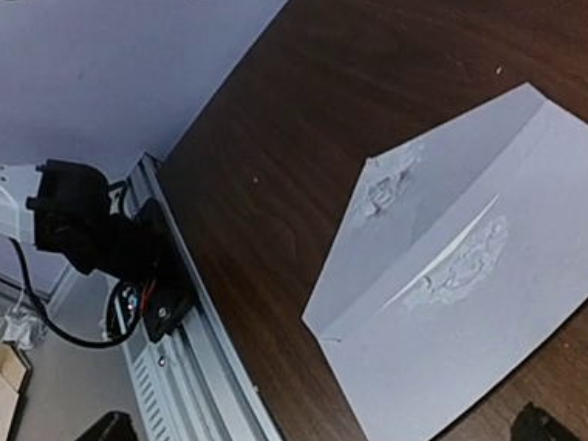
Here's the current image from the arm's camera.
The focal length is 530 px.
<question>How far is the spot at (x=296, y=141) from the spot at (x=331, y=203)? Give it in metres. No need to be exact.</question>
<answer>0.09</answer>
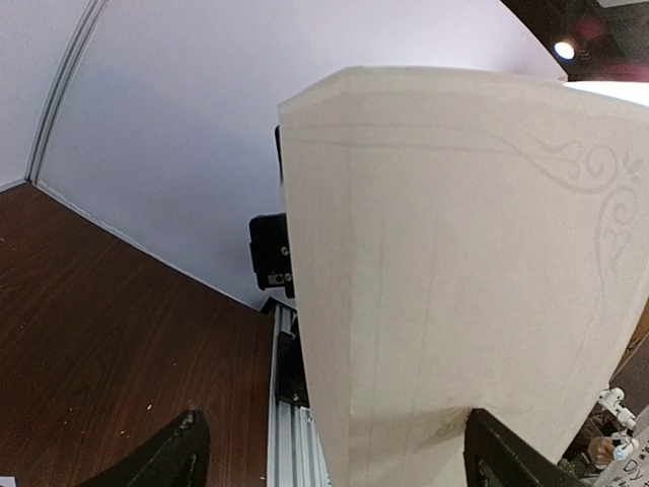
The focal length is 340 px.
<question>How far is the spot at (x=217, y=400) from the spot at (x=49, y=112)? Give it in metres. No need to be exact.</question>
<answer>0.74</answer>
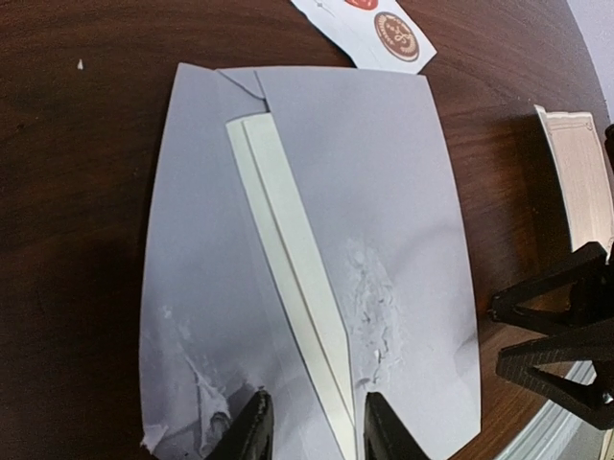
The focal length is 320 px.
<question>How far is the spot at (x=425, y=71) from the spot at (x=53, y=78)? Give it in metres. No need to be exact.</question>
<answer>0.18</answer>
